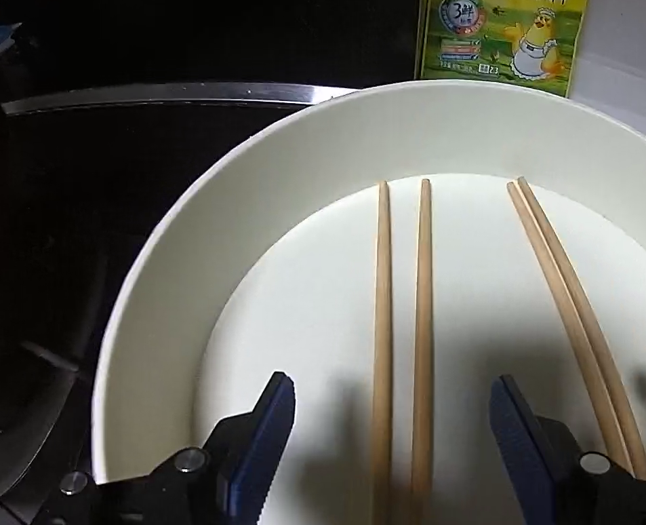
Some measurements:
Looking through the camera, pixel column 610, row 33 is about 24.8 cm away.
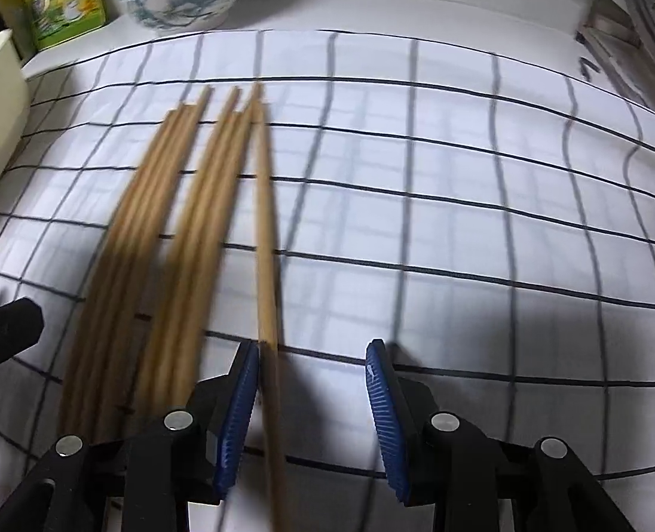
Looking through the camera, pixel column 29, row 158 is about 19.2 cm away.
